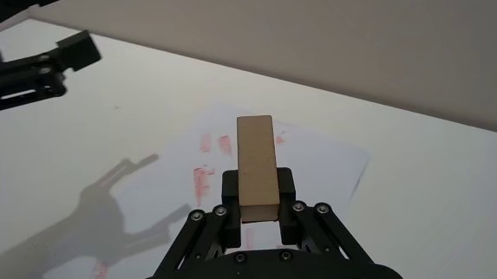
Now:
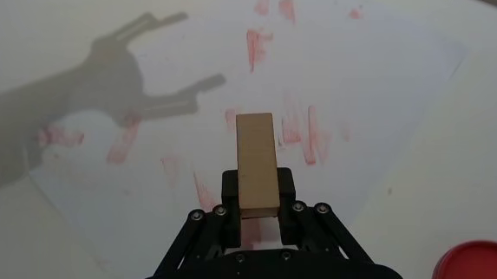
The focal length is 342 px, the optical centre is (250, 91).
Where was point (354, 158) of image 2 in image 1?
hidden
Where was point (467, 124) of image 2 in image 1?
[388, 215]
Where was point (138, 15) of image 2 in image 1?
[117, 162]
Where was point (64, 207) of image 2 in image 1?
out of view
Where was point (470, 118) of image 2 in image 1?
[389, 209]
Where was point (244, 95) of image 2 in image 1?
hidden
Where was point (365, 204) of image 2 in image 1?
out of view
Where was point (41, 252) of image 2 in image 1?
out of view
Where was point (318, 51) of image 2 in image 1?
hidden
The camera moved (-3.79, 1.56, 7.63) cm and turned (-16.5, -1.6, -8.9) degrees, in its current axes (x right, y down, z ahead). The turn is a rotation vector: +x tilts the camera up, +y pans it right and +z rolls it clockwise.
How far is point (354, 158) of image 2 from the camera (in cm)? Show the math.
Same point in image 1: hidden, so can't triangulate
Estimated depth: about 23.1 cm
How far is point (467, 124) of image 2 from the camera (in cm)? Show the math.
Same point in image 1: (388, 215)
Lens distortion: small
Corrected for the turn = (388, 215) rotated by (16.5, 1.6, 8.9) degrees = (377, 132)
Disparity in x = 377 - 467 = -90 px
Pixels from centre = 377 - 250 = 127 px
Depth = (focal length * move right - pixels from centre * move ahead) / disparity = (342 * (-3.79) - 127 * 7.63) / (-90) = (-1296.18 - 969.01) / (-90) = -2265.19 / (-90) = 25.2 cm
